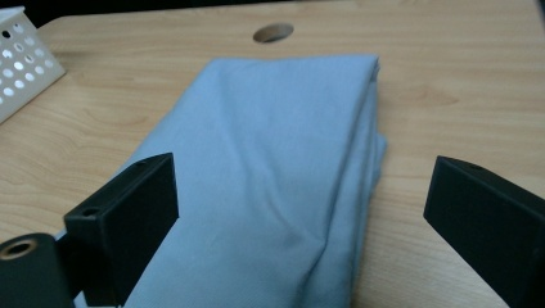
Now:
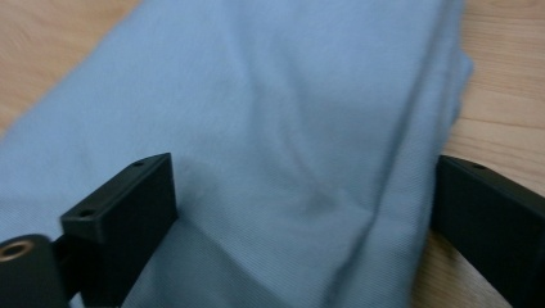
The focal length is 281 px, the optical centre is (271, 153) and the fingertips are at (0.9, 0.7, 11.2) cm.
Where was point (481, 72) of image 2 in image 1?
[396, 144]
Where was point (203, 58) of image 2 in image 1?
[211, 152]
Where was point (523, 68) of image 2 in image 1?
[421, 140]
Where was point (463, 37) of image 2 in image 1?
[381, 123]
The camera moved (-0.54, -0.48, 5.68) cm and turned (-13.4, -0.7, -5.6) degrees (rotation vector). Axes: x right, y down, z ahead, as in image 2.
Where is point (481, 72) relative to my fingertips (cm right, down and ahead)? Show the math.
In image 1: (396, 144)
Lens distortion: small
Corrected for the turn = (396, 144) rotated by (13.4, 0.7, 5.6) degrees = (408, 89)
Parallax in x = 408 − 481 = -73 px
Pixels from centre = 408 − 271 = 137 px
Depth = (focal length × move right − pixels from centre × move ahead) / parallax = (281 × (-0.54) − 137 × 5.68) / (-73) = (-151.74 − 778.16) / (-73) = -929.9 / (-73) = 12.7 cm
Right of the camera = (x − centre x) × depth / focal length = (481 − 271) × 12.7 / 281 = 9.5 cm
Down from the camera = (y − centre y) × depth / focal length = (72 − 153) × 12.7 / 281 = -3.7 cm
From the fingertips = (right, down, depth) − fingertips = (9.5, -3.7, 12.7) − (0.9, 0.7, 11.2) = (8.6, -4.4, 1.5) cm
Between the fingers? no
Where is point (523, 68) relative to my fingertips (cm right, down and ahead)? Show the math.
In image 1: (421, 140)
Lens distortion: small
Corrected for the turn = (421, 140) rotated by (13.4, 0.7, 5.6) degrees = (434, 88)
Parallax in x = 434 − 523 = -89 px
Pixels from centre = 434 − 271 = 163 px
Depth = (focal length × move right − pixels from centre × move ahead) / parallax = (281 × (-0.54) − 163 × 5.68) / (-89) = (-151.74 − 925.84) / (-89) = -1077.58 / (-89) = 12.1 cm
Right of the camera ≈ 11.0 cm
Down from the camera ≈ -3.7 cm
From the fingertips = (right, down, depth) − fingertips = (11.0, -3.7, 12.1) − (0.9, 0.7, 11.2) = (10.1, -4.4, 0.9) cm
Between the fingers? no
